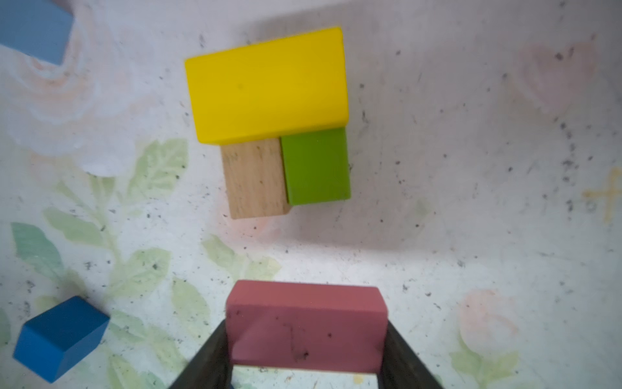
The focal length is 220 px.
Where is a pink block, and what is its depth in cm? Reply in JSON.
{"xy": [294, 326], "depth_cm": 8.2}
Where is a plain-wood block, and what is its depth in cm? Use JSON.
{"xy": [251, 159], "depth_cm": 10.1}
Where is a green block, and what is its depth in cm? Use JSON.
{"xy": [314, 151], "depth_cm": 9.7}
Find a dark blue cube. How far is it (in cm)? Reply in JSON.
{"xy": [59, 336], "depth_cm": 13.8}
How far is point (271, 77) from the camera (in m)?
0.080
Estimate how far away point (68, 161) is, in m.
0.144
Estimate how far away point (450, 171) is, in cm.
12.1
